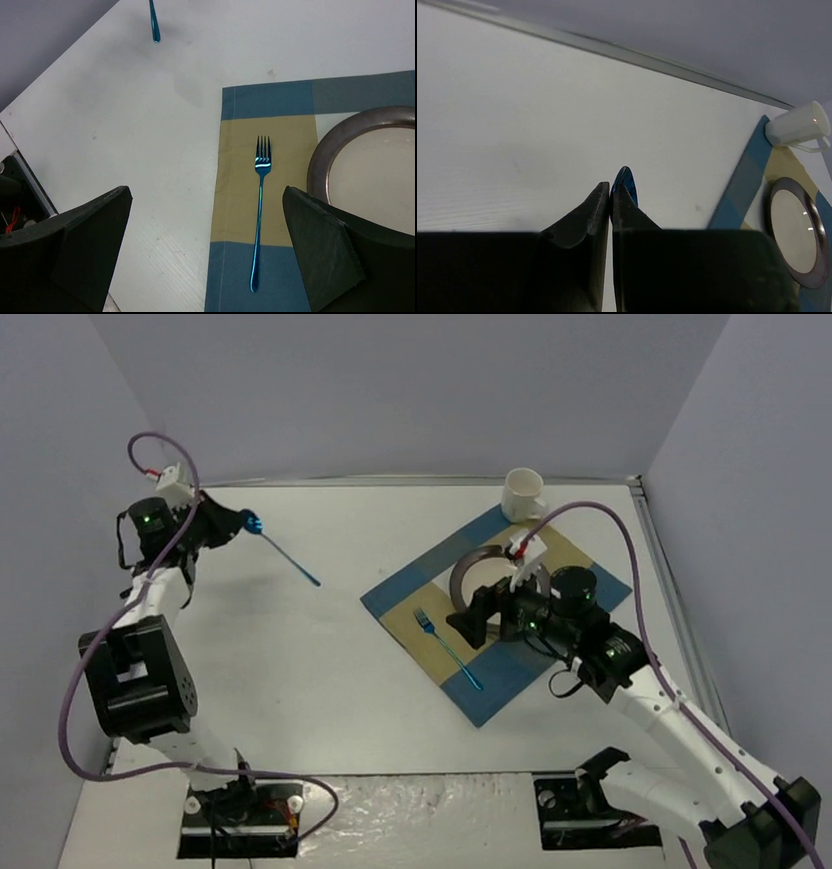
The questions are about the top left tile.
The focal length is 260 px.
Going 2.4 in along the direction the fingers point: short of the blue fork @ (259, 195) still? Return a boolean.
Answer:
true
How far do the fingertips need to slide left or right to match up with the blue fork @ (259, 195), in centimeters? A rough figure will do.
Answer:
right: 8 cm
